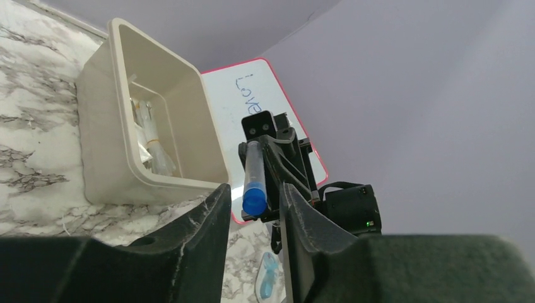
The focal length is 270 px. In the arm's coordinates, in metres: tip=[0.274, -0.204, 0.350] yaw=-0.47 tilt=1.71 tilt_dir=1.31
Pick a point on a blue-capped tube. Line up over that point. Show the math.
Blue-capped tube: at (255, 197)
Spot straight below the gripper: (256, 189)
Error right in the image ≈ 0.000 m
Error up in the image ≈ -0.005 m
Image right, in the arm's axes = (cos(yaw), sin(yaw)) = (cos(-0.47), sin(-0.47)) = (0.892, -0.453)
Image up, in the arm's axes = (-sin(yaw), cos(yaw)) = (0.453, 0.892)
Move = error right · image right + error up · image up = 0.000 · (0.892, -0.453) + (-0.005) · (0.453, 0.892) = (-0.002, -0.004) m
Goal = tip + move = (0.274, -0.204) + (-0.002, -0.004) = (0.272, -0.208) m
Distance to move = √((-0.002)² + (-0.004)²) = 0.004 m
Lined up before moving (within 0.02 m)? 0.004 < 0.02, so yes
